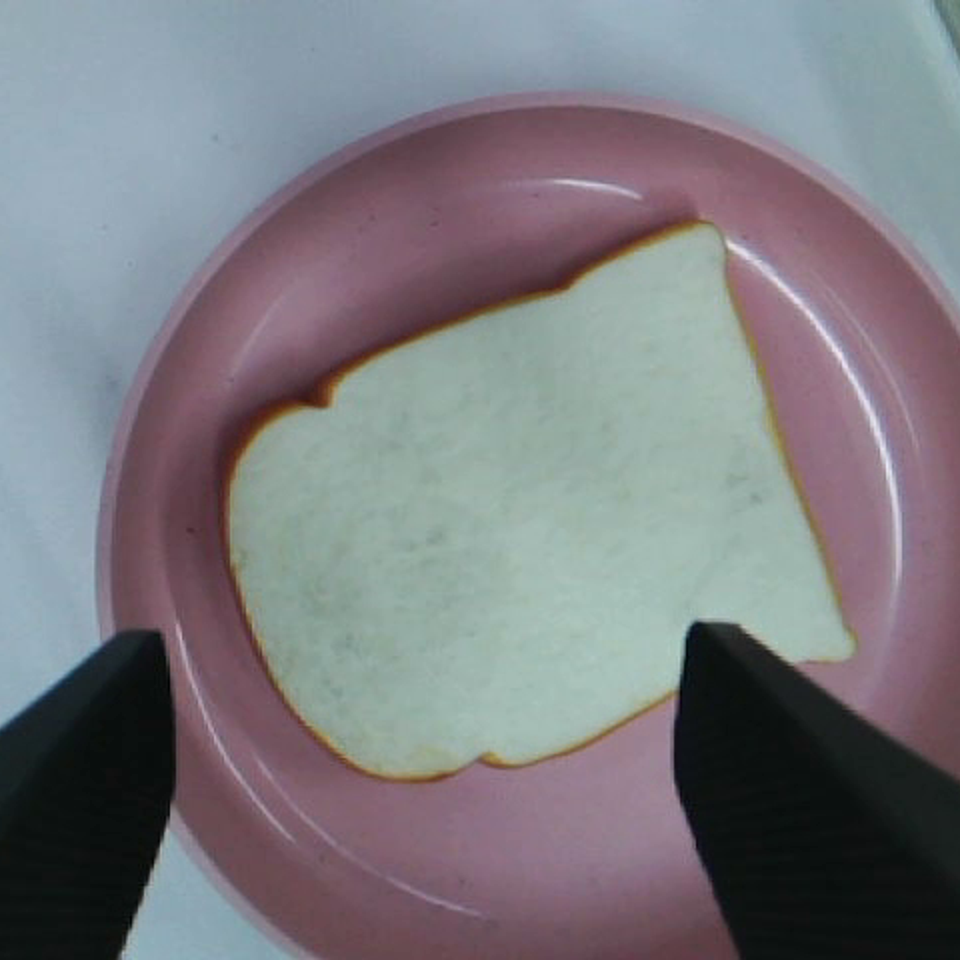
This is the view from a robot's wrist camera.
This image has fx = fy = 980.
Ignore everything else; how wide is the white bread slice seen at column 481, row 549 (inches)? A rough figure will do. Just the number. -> 5
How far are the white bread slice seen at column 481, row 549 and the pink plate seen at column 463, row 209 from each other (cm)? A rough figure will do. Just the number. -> 8
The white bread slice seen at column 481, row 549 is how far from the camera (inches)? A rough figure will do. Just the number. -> 9
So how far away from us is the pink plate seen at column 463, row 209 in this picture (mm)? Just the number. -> 237
